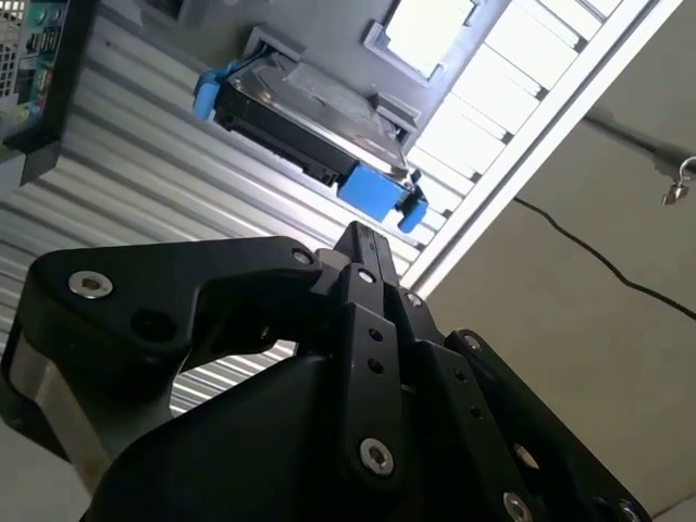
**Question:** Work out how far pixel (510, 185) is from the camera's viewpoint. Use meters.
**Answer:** About 0.366 m from the camera.

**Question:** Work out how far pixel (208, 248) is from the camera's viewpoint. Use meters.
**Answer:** About 0.095 m from the camera.

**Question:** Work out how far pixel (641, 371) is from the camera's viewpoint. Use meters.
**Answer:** About 1.608 m from the camera.

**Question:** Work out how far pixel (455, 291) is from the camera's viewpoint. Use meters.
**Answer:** About 1.403 m from the camera.

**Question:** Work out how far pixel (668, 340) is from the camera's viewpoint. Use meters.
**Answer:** About 1.517 m from the camera.

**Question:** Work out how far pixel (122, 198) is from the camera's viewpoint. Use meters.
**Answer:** About 0.377 m from the camera.

